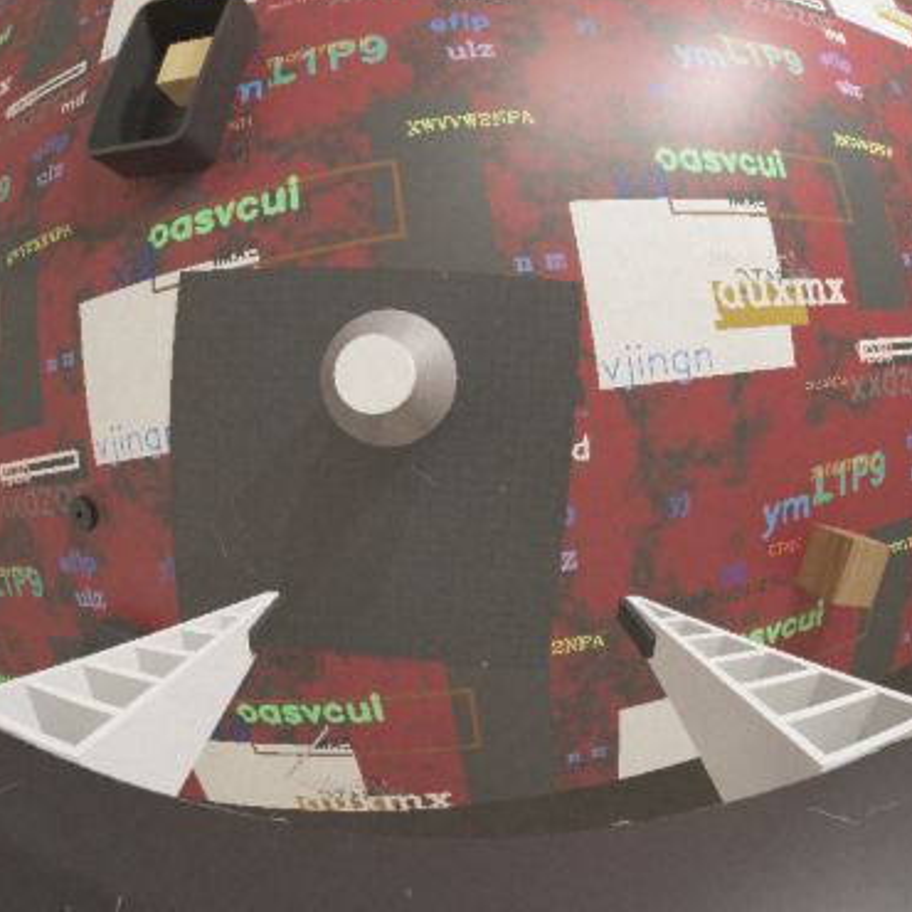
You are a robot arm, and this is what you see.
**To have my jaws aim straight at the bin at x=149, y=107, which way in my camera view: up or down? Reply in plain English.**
Move the hand up.

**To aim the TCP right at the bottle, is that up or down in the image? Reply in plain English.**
It has to go up to point at the bottle.

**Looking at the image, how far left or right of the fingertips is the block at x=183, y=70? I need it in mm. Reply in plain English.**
I'd say 198 mm left.

